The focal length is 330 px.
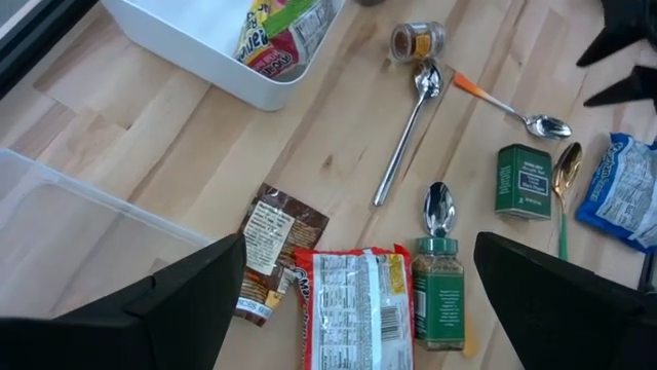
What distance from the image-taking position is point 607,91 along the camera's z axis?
1.051 feet

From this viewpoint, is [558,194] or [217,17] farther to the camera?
[558,194]

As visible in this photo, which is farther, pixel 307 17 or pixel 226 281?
pixel 307 17

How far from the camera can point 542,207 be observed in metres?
0.39

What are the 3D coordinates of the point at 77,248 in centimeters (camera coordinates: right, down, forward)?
(-21.9, 5.2, 28.4)

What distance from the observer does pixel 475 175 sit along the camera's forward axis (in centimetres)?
40.6

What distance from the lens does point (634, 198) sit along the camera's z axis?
428mm

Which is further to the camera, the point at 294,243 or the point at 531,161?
the point at 531,161

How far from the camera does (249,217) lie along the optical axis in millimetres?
316

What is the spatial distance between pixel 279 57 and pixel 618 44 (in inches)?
13.32

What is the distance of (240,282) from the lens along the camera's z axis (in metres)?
0.10

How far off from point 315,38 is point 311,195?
5.94 inches

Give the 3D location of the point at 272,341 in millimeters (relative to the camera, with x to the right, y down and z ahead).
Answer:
(-55, 144, 311)

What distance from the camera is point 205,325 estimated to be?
0.265 ft

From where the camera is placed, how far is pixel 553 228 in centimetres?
42.3

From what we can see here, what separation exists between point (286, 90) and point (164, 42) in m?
0.12

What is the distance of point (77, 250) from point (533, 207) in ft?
1.52
